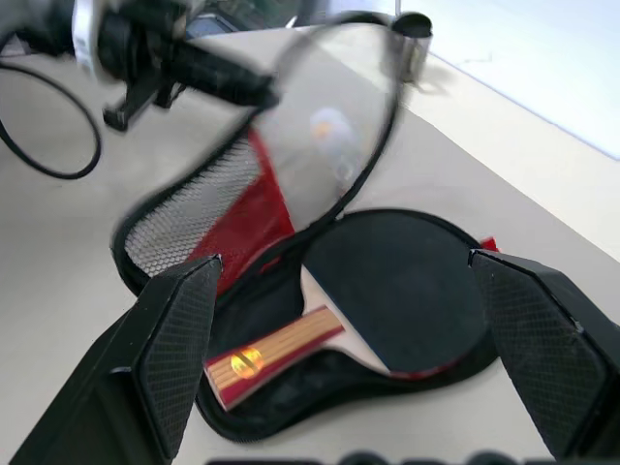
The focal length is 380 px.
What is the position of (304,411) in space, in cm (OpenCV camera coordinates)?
(0.0, 11.5, 24.4)

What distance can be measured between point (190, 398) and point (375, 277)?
0.833ft

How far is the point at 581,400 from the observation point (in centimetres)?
6.4

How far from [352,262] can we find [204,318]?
0.246 metres

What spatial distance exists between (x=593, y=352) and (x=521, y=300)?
0.065 ft

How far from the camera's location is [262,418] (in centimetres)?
23.6

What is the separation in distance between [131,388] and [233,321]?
0.736 ft

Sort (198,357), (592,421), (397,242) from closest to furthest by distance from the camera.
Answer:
(592,421) < (198,357) < (397,242)

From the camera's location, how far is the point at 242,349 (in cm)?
25.6

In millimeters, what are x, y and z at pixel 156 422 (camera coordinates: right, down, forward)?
(-26, 33, 65)

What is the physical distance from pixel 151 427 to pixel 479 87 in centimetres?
71.3

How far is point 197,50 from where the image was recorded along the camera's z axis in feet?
0.817

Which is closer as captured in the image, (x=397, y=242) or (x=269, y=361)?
(x=269, y=361)

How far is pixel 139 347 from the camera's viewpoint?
6.3 centimetres

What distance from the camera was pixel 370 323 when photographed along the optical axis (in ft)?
0.955

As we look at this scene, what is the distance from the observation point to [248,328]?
27.8 centimetres

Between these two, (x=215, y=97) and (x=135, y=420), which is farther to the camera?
(x=215, y=97)

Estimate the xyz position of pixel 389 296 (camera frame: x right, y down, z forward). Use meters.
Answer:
(0.069, 0.052, 0.310)

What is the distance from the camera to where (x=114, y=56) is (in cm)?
23.5

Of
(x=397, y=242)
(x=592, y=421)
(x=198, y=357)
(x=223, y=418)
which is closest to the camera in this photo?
(x=592, y=421)

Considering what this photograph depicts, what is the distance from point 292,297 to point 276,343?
0.048 m

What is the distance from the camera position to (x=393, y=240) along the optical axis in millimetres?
352

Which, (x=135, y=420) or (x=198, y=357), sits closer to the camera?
(x=135, y=420)
